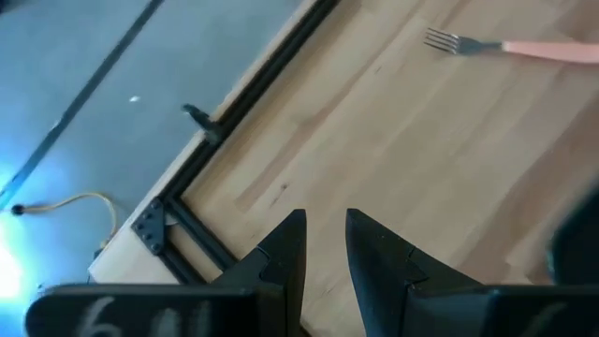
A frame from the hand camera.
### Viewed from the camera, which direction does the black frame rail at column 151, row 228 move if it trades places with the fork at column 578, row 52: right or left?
right

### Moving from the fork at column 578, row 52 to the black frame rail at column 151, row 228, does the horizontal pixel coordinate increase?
no

